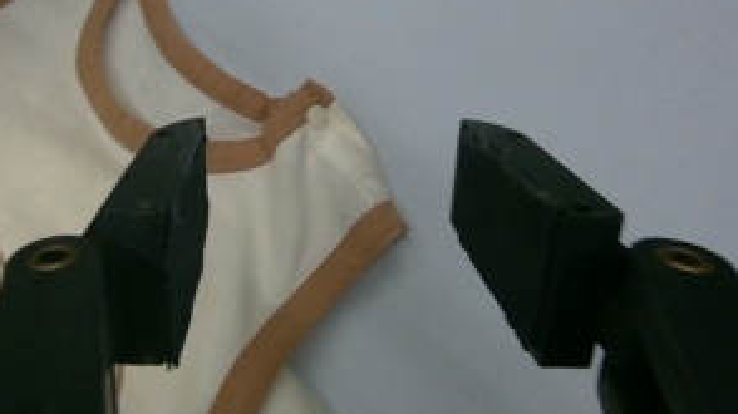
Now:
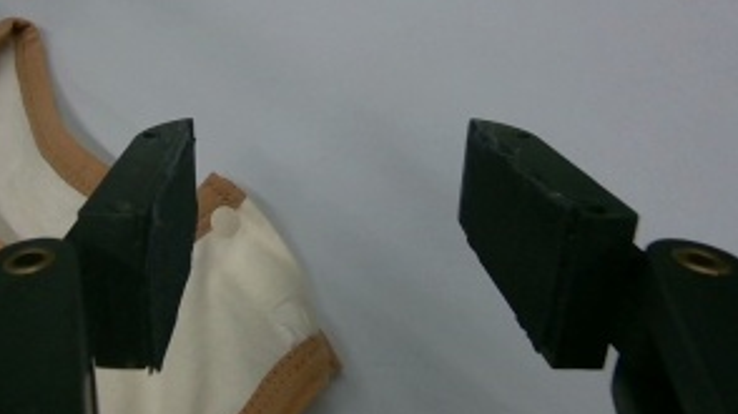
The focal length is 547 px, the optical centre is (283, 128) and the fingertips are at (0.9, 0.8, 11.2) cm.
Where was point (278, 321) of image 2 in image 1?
[362, 187]
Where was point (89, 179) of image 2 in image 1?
[208, 82]
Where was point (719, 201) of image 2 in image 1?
[719, 130]
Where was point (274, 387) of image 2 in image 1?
[361, 232]
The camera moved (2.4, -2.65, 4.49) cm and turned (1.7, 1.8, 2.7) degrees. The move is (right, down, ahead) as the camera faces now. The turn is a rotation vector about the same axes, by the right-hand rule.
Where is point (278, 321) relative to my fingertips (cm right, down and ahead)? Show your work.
Match in image 1: (362, 187)
Lens distortion: small
Corrected for the turn = (362, 187) rotated by (-1.7, -1.8, -2.7) degrees = (348, 200)
Disparity in y = 200 − 321 = -121 px
Pixels from centre = 200 − 128 = 72 px
Depth = (focal length × move down − pixels from centre × move ahead) / disparity = (547 × (-2.65) − 72 × 4.49) / (-121) = (-1449.55 − 323.28) / (-121) = -1772.83 / (-121) = 14.7 cm
Right of the camera = (x − centre x) × depth / focal length = (278 − 283) × 14.7 / 547 = -0.1 cm
Down from the camera = (y − centre y) × depth / focal length = (321 − 128) × 14.7 / 547 = 5.2 cm
From the fingertips = (right, down, depth) − fingertips = (-0.1, 5.2, 14.7) − (0.9, 0.8, 11.2) = (-1.0, 4.4, 3.5) cm
Would closing now pinch that exact spot? no
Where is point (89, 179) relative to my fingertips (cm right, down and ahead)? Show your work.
Match in image 1: (208, 82)
Lens distortion: small
Corrected for the turn = (208, 82) rotated by (-1.7, -1.8, -2.7) degrees = (189, 102)
Disparity in x = 189 − 89 = 100 px
Pixels from centre = 189 − 283 = -94 px
Depth = (focal length × move right − pixels from centre × move ahead) / disparity = (547 × 2.4 − (-94) × 4.49) / 100 = (1312.8 − (-422.06)) / 100 = 1734.86 / 100 = 17.3 cm
Right of the camera = (x − centre x) × depth / focal length = (89 − 283) × 17.3 / 547 = -6.1 cm
Down from the camera = (y − centre y) × depth / focal length = (179 − 128) × 17.3 / 547 = 1.6 cm
From the fingertips = (right, down, depth) − fingertips = (-6.1, 1.6, 17.3) − (0.9, 0.8, 11.2) = (-7.0, 0.8, 6.1) cm
Would closing now pinch that exact spot? no
